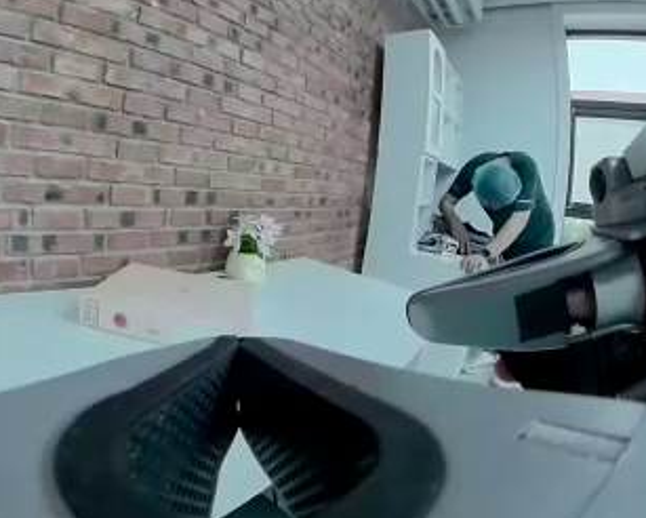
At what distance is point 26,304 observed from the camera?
1.528ft

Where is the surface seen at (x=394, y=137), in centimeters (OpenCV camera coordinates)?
(38.9, -60.5, 159.9)

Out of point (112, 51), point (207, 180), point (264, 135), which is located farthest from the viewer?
point (264, 135)

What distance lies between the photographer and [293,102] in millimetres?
1081

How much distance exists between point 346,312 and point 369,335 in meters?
0.117

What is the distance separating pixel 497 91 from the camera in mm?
2223

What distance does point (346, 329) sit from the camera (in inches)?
29.48

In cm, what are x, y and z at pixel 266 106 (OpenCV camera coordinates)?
(-17.3, -50.7, 96.9)

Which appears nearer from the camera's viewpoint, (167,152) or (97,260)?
(97,260)

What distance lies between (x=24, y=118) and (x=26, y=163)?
0.307 feet

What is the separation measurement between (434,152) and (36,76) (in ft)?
5.704

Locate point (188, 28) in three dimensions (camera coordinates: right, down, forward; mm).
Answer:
(-331, -609, 643)

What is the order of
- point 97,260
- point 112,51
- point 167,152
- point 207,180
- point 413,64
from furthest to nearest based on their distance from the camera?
point 413,64 > point 207,180 > point 167,152 > point 97,260 > point 112,51

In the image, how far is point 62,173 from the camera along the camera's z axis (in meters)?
0.506

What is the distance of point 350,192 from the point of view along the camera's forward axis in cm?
161.0

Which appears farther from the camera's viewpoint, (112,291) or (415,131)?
(415,131)

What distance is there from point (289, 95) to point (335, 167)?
1.502ft

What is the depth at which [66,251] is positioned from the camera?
1.851ft

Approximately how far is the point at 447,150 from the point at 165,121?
182.1 cm

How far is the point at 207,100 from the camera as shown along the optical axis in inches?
30.26

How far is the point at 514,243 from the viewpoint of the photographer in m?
1.682

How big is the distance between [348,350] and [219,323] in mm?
264

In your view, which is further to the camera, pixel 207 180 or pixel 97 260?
pixel 207 180
